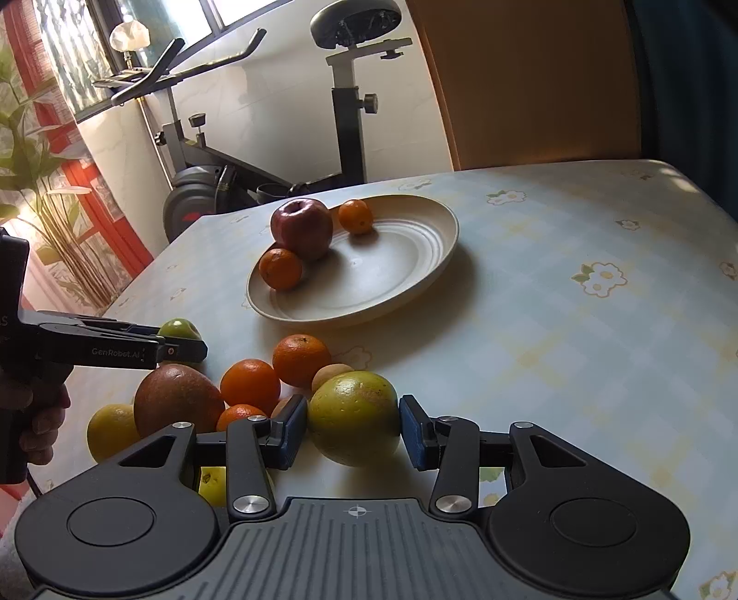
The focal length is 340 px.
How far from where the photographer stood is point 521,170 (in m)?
0.38

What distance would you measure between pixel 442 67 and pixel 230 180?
0.74 metres

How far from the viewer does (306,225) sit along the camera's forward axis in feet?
1.01

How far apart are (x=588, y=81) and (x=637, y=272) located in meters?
0.32

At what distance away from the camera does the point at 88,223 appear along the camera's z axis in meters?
0.68

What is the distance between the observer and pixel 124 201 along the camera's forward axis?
1.05 metres

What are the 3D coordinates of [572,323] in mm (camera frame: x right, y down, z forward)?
(141, 0, 191)

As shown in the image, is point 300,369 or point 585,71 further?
point 585,71

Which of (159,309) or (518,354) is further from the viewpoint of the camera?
(159,309)

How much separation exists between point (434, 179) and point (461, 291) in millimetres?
247

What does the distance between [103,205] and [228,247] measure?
610mm

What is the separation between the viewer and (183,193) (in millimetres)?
992

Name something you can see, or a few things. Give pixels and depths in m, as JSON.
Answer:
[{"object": "yellow-green citrus", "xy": [353, 418], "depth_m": 0.122}]

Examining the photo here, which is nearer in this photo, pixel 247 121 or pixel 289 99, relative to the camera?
pixel 289 99

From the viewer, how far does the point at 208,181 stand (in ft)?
3.09

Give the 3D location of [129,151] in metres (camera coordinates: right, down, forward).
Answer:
(-0.902, -0.687, 1.038)

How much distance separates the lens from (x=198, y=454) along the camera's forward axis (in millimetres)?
83

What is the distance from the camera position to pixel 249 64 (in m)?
0.90
